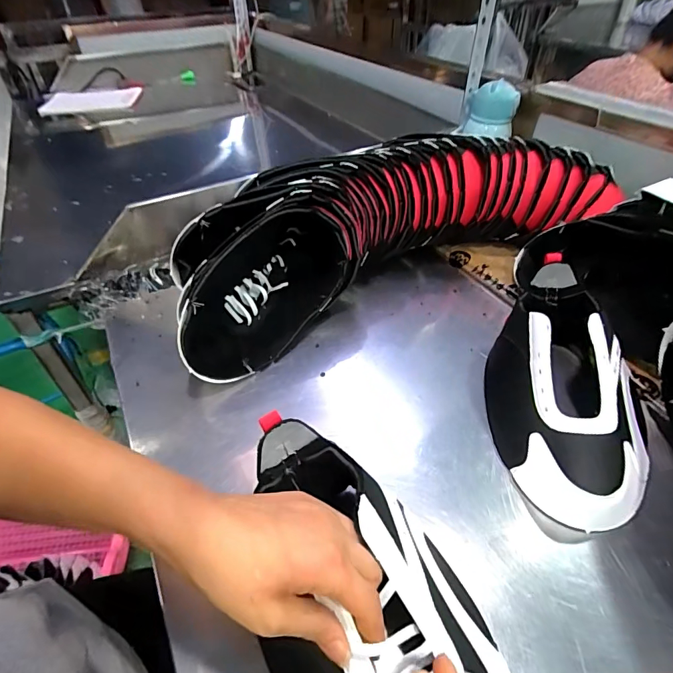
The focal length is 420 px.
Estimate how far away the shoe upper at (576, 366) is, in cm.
41.6
